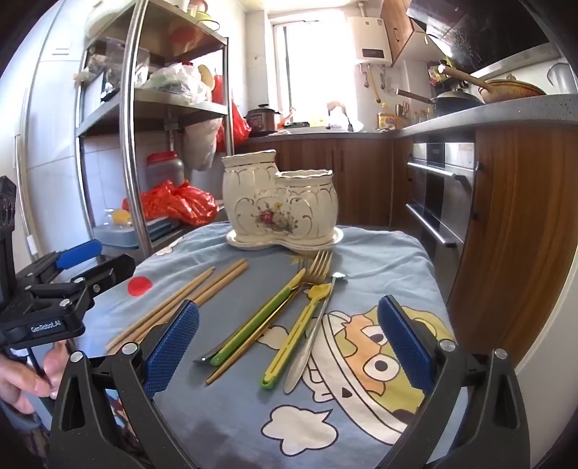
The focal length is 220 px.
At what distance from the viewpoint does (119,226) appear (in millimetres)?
537

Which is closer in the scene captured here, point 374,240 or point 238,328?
point 238,328

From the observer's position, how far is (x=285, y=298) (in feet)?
0.723

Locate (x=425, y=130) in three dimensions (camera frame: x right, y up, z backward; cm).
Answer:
(52.5, 42.2, -67.0)

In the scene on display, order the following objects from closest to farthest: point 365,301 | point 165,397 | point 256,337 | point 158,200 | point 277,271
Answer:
point 165,397
point 256,337
point 365,301
point 277,271
point 158,200

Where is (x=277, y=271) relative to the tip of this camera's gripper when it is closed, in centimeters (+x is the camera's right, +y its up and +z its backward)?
(-1.7, -0.6, -16.0)

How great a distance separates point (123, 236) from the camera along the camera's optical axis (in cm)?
48.8

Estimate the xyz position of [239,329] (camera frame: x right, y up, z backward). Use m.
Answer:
(-0.045, -0.081, -0.183)

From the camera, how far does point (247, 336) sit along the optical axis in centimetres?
17.8

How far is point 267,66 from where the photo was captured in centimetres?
166.0

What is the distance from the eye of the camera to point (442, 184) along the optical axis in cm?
63.9

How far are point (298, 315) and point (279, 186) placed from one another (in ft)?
0.568

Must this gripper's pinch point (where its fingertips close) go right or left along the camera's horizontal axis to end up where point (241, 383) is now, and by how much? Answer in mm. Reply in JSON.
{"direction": "left", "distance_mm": 36}

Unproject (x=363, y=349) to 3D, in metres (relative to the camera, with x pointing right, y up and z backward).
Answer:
(0.061, -0.091, -0.159)

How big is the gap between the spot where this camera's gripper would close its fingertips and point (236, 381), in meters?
0.081

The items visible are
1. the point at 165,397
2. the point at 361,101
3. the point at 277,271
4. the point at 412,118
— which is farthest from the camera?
the point at 361,101

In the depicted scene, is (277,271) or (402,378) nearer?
(402,378)

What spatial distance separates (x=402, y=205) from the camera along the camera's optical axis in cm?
122.8

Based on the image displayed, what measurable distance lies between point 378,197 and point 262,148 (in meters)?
0.941

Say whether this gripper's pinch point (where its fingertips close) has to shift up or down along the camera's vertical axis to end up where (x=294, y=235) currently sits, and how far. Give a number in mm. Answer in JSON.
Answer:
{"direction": "up", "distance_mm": 41}

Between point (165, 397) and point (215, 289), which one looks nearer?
point (165, 397)

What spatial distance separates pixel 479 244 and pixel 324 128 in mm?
1780

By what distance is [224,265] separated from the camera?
0.306m

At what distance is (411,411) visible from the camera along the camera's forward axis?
9.7 cm

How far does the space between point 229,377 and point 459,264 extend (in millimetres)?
671

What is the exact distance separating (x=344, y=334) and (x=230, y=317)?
0.365ft

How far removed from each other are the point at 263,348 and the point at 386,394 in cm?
10.6
